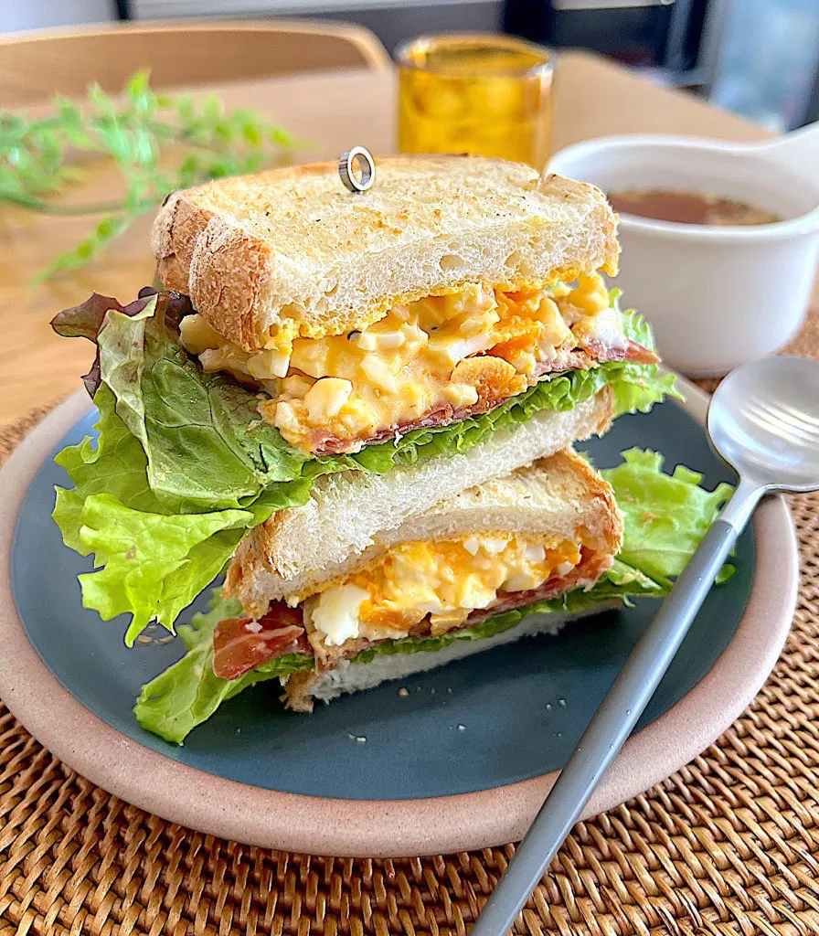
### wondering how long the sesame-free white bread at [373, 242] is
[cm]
11 cm.

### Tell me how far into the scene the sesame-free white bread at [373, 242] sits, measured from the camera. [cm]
33 cm.

